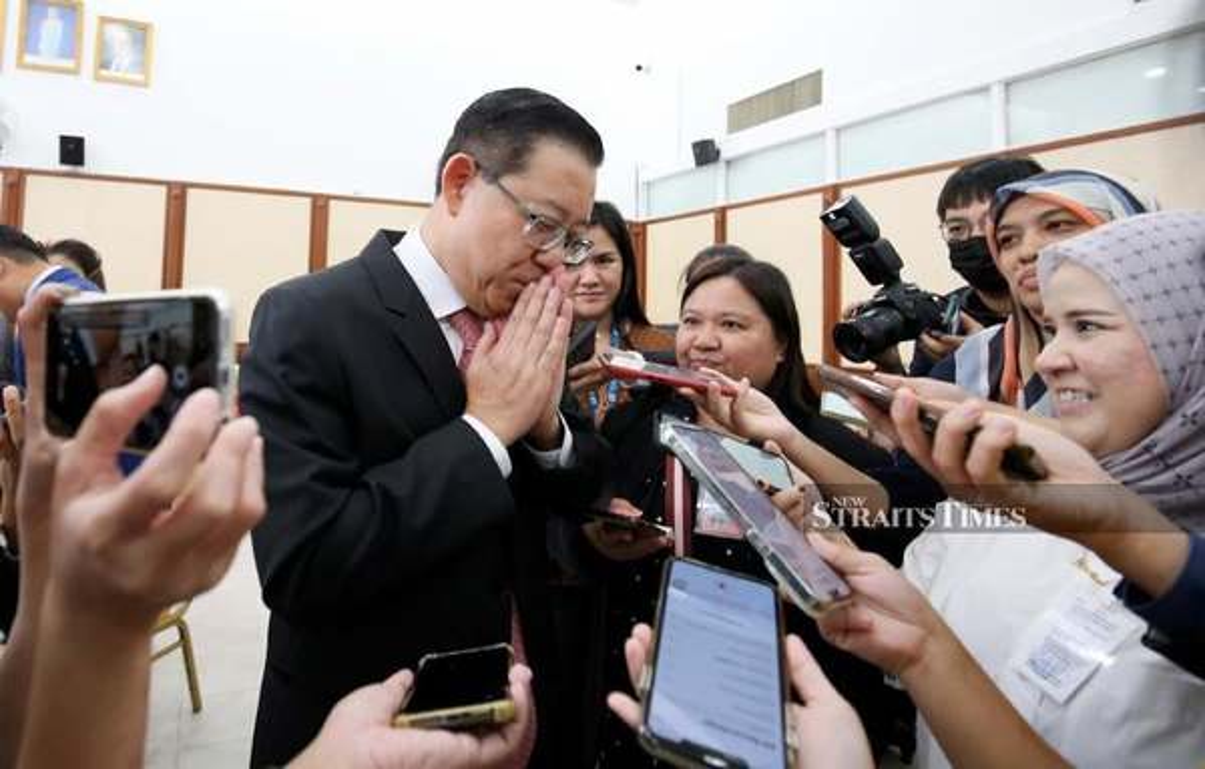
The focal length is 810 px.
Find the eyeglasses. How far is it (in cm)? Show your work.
Location: (547, 229)
Edge pixels: (483, 175), (585, 260)
Size in pixels = √((585 - 483)² + (260 - 175)²) = 133 px
Real size ≈ 12.9 cm
Distance = focal length · real size / size in pixels = 810 · 12.9 / 133 = 78.6 cm
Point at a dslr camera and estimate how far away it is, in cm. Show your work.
Location: (892, 294)
Edge pixels: (842, 199), (904, 340)
Size in pixels = √((904 - 842)² + (340 - 199)²) = 154 px
Real size ≈ 20.9 cm
Distance = focal length · real size / size in pixels = 810 · 20.9 / 154 = 109.9 cm
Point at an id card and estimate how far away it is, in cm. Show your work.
Location: (1075, 639)
Edge pixels: (1033, 683), (1113, 595)
Size in pixels = √((1113 - 1033)² + (683 - 595)²) = 119 px
Real size ≈ 9.3 cm
Distance = focal length · real size / size in pixels = 810 · 9.3 / 119 = 63.3 cm
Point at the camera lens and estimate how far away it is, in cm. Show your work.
Location: (870, 334)
Edge pixels: (838, 346), (902, 320)
Size in pixels = √((902 - 838)² + (346 - 320)²) = 69 px
Real size ≈ 8.8 cm
Distance = focal length · real size / size in pixels = 810 · 8.8 / 69 = 103.3 cm
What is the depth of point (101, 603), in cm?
37.4
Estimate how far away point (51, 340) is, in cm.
44.6
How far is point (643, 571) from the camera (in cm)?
99.9
